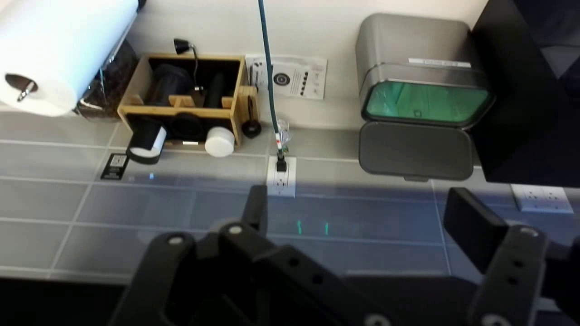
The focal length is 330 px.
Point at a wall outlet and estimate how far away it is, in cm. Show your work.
Pixel: (282, 180)
Opposite edges: (266, 175), (295, 177)
Apparent span = sqrt((295 - 266)**2 + (177 - 175)**2) = 29 px
Physical span ~ 6.8 cm
Distance from the camera = focal length * physical span / apparent span = 330 * 6.8 / 29 = 77.4 cm
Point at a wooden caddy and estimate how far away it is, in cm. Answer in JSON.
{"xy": [181, 108], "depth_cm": 71.5}
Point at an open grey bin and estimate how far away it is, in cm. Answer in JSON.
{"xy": [417, 50], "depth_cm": 64.8}
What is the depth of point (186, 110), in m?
0.713
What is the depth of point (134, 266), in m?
0.655
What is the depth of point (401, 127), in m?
0.683
